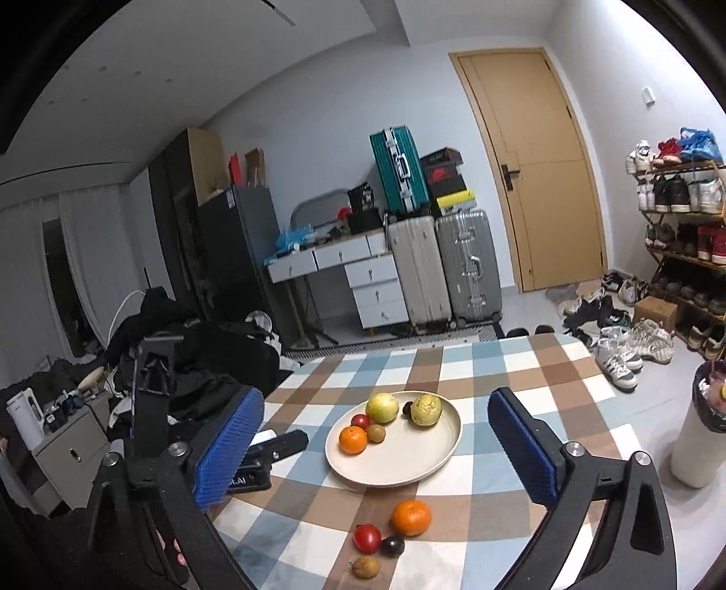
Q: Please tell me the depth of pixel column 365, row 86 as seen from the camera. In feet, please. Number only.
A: 5.9
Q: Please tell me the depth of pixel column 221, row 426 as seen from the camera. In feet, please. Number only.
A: 0.3
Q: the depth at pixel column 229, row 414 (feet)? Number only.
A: 0.3
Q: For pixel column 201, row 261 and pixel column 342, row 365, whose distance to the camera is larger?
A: pixel column 201, row 261
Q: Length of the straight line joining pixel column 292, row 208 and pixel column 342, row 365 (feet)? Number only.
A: 6.8
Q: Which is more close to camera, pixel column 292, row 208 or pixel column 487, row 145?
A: pixel column 487, row 145
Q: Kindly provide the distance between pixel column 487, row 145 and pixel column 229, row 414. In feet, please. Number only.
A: 7.8
